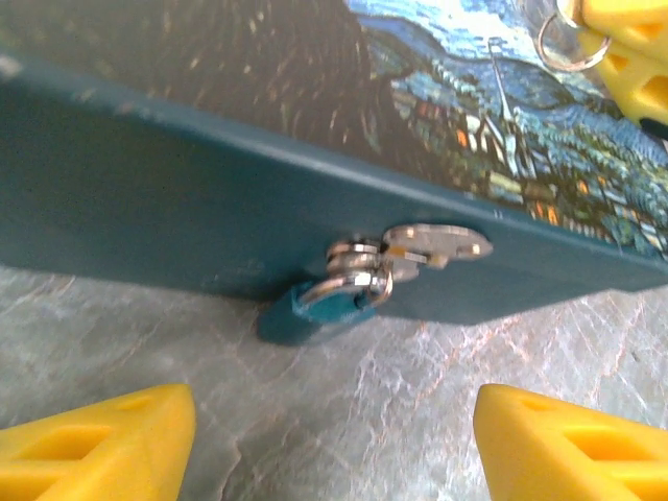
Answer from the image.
Q1. I need the actual distance from the point at (193,216) to the point at (120,242), not the on-screen one.
A1. 2.2 centimetres

Q2. I need the actual distance from the point at (383,291) to the point at (517,158), not the on-screen one.
(A) 3.8 centimetres
(B) 5.6 centimetres
A2. (A)

Q3. I need the actual distance from the point at (340,97) to the point at (629,77), not the on-screen one.
(A) 4.1 centimetres
(B) 8.9 centimetres
A3. (B)

Q4. From the viewpoint of this shot, is the point at (517,158) under 6 centimetres away?
(A) No
(B) Yes
A4. (A)

Q5. Depth to the point at (193,216), please.
(A) 7.1 centimetres
(B) 13.1 centimetres
A5. (A)

Q6. In this picture, how far from the camera is the point at (629,77)?
(A) 10.4 centimetres
(B) 18.4 centimetres
(C) 32.8 centimetres
(D) 5.8 centimetres
A6. (A)

